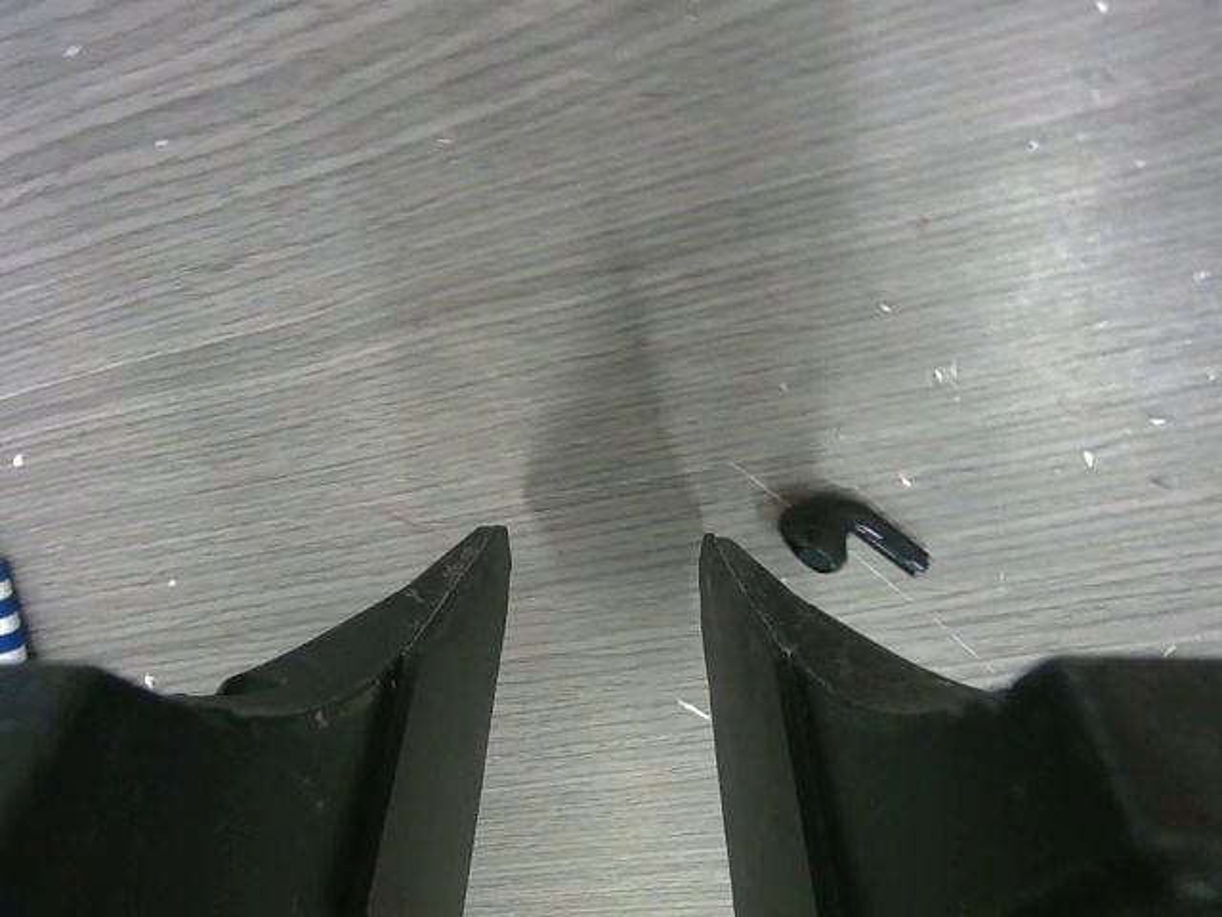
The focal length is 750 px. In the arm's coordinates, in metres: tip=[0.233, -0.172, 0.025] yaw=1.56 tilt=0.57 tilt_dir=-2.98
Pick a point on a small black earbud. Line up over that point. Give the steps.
Small black earbud: at (816, 526)
Going straight down, the gripper lands at: (608, 520)
Error right in the picture ≈ 0.043 m
Error up in the picture ≈ 0.003 m
Picture right, in the arm's axes = (cos(yaw), sin(yaw)) = (cos(1.56), sin(1.56)) = (0.011, 1.000)
Picture up, in the arm's axes = (-sin(yaw), cos(yaw)) = (-1.000, 0.011)
Move = error right × picture right + error up × picture up = 0.043 × (0.011, 1.000) + 0.003 × (-1.000, 0.011) = (-0.003, 0.043) m
Target = tip + move = (0.233, -0.172) + (-0.003, 0.043) = (0.230, -0.129) m
Distance to move = √((-0.003)² + 0.043²) = 0.043 m
Already lined up (within 0.02 m)? 0.043 ≥ 0.02, so no
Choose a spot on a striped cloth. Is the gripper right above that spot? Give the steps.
Striped cloth: at (14, 631)
Going straight down, the gripper lands at: (608, 520)
Error right in the picture ≈ -0.154 m
Error up in the picture ≈ -0.040 m
Picture right, in the arm's axes = (cos(yaw), sin(yaw)) = (cos(1.56), sin(1.56)) = (0.011, 1.000)
Picture up, in the arm's axes = (-sin(yaw), cos(yaw)) = (-1.000, 0.011)
Move = error right × picture right + error up × picture up = -0.154 × (0.011, 1.000) + (-0.040) × (-1.000, 0.011) = (0.038, -0.154) m
Target = tip + move = (0.233, -0.172) + (0.038, -0.154) = (0.271, -0.326) m
Distance to move = √(0.038² + (-0.154)²) = 0.159 m
Lined up (within 0.02 m)? 0.159 ≥ 0.02, so no
